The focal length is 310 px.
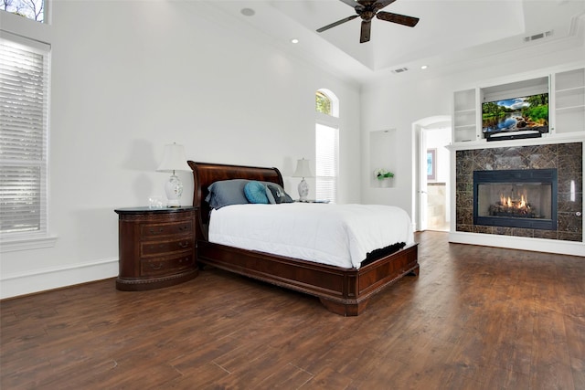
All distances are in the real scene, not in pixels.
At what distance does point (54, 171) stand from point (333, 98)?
5.22 m

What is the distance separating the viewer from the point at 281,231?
281cm

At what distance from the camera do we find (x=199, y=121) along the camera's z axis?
4.15m

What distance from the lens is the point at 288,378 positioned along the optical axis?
158 centimetres

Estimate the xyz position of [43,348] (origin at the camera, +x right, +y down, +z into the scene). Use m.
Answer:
(-1.50, 0.93, 1.87)

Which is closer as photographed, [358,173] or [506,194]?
[506,194]

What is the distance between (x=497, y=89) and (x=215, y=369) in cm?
637

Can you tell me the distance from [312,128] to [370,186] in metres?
2.28

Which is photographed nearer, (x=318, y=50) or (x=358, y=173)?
(x=318, y=50)

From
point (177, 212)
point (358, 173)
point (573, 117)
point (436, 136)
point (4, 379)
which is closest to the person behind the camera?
point (4, 379)

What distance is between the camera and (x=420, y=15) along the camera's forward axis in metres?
5.20

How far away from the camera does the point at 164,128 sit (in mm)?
3775

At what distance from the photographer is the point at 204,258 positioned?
3.65 m

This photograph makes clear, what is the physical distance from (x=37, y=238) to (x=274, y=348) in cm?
247

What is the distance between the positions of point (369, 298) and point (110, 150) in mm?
3011

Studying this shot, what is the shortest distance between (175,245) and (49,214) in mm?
1171

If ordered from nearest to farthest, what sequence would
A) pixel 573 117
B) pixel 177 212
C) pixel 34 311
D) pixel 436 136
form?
pixel 34 311 < pixel 177 212 < pixel 573 117 < pixel 436 136

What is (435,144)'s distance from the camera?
943 centimetres

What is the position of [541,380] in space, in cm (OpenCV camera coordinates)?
(124, 92, 154)

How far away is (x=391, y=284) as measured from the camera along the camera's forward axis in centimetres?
290

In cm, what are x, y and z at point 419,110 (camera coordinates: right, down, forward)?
(270, -179, 662)

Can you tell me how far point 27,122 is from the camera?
2836mm
